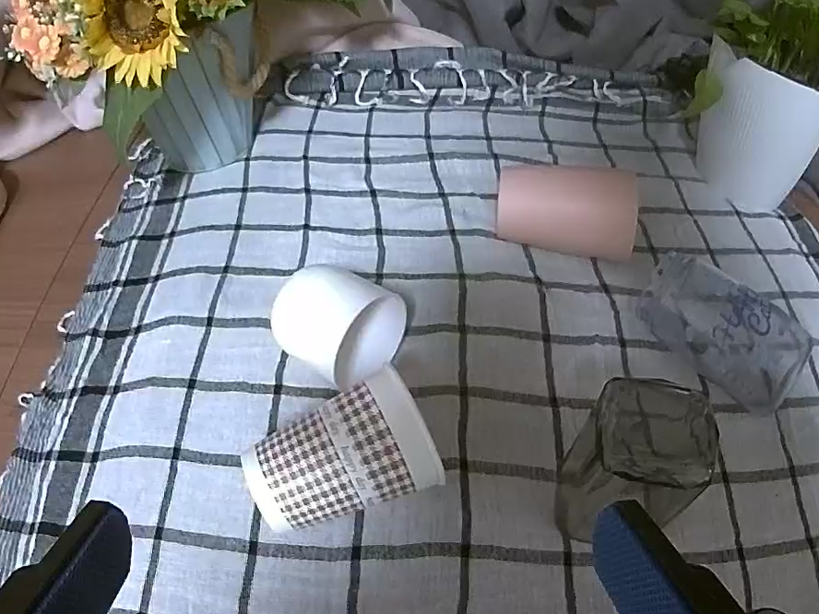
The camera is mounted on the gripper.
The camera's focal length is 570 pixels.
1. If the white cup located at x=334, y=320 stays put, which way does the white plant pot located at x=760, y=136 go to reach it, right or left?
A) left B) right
A)
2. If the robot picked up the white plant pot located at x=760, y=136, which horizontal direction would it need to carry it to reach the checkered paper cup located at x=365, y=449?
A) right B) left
B)
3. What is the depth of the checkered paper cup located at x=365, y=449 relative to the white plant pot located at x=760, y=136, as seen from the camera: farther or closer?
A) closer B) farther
A)
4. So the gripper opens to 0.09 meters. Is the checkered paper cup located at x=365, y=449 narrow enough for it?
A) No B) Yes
B)
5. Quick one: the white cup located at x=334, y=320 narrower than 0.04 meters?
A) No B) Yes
A)
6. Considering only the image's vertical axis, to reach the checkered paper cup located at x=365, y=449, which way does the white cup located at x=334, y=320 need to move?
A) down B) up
A)
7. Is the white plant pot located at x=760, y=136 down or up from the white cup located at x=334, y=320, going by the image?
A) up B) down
A)
